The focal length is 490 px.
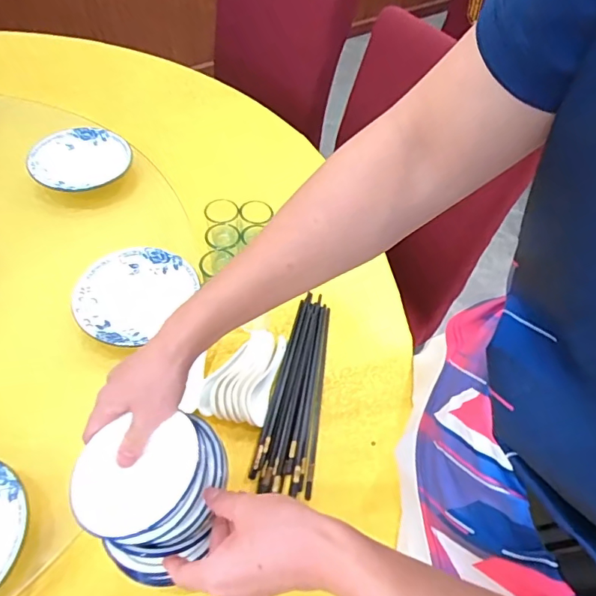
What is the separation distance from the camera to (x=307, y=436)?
0.597 m

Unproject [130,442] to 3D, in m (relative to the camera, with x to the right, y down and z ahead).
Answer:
(-0.151, 0.130, 0.440)

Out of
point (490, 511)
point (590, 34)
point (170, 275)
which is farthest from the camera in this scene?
point (170, 275)

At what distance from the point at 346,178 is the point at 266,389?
13.37 inches

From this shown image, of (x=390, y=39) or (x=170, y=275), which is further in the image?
(x=390, y=39)

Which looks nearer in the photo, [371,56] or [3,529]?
[3,529]

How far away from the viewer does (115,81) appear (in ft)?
3.305

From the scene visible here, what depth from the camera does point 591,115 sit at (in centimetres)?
23.3

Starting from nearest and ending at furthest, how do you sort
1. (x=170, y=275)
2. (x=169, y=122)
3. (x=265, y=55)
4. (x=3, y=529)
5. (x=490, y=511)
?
(x=490, y=511) → (x=3, y=529) → (x=170, y=275) → (x=169, y=122) → (x=265, y=55)

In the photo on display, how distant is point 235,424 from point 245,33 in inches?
41.95

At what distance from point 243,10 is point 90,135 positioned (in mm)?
587

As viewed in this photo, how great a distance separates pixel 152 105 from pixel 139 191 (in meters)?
0.267

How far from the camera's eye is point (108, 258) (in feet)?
2.242

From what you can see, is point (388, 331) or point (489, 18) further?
point (388, 331)

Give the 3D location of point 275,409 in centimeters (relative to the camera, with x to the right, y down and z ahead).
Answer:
(-2.8, 13.8, 60.3)

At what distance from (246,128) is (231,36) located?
40.5 cm

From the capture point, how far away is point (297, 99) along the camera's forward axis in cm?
141.4

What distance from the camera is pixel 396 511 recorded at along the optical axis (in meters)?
0.552

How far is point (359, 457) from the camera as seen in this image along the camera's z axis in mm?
588

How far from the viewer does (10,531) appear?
47.7cm

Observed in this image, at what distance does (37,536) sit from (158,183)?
58.4cm

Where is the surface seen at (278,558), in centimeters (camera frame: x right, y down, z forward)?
(-1.3, 17.5, 32.9)

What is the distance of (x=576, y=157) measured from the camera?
0.252 metres
